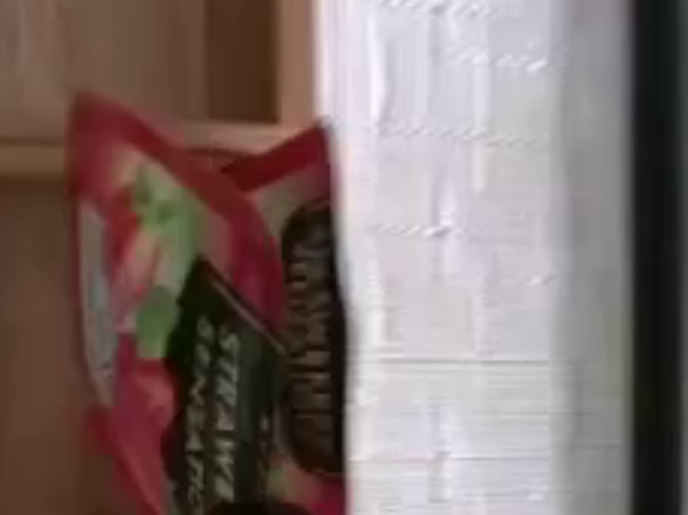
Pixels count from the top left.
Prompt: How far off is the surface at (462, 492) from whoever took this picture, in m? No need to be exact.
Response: 0.25

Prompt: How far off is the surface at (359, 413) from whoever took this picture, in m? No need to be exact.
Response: 0.24

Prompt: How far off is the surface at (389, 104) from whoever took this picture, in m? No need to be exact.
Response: 0.25

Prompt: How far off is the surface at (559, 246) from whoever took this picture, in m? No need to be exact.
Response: 0.27

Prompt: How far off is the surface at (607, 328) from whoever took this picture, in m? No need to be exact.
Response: 0.28

